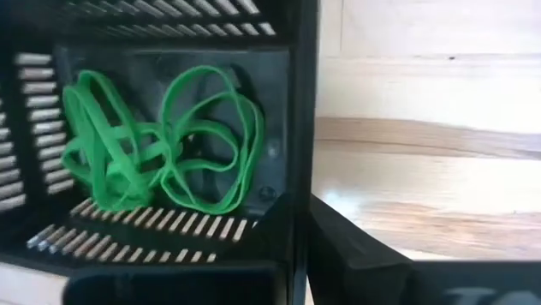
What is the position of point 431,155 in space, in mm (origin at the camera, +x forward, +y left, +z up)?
(124, -73, -1)

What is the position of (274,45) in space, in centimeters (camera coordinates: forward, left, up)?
(13.0, -0.2, 5.0)

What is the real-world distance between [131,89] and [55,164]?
67mm

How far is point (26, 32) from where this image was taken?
147 millimetres

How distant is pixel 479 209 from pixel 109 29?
0.20 metres

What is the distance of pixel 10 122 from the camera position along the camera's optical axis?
147mm

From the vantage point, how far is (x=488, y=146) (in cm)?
11.8

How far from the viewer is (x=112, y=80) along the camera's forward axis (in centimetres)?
15.4

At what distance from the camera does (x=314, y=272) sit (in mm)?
80

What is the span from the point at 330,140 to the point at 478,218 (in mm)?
75

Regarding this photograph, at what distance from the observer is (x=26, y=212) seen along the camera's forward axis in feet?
0.50

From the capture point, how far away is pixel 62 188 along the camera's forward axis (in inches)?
6.55

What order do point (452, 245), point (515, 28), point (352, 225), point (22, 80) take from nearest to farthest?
point (352, 225)
point (515, 28)
point (452, 245)
point (22, 80)

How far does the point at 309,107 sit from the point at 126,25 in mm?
110

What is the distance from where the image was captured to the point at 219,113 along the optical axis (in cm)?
14.4

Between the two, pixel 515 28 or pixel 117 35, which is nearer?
pixel 515 28

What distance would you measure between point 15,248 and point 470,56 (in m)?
0.23

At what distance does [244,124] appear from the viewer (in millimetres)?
137

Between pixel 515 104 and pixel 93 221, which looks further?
pixel 93 221

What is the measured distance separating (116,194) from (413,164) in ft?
0.52

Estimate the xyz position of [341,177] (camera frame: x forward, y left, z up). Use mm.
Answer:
(136, -35, -12)

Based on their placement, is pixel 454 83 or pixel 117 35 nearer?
pixel 454 83

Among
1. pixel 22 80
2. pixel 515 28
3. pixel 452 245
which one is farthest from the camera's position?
pixel 22 80
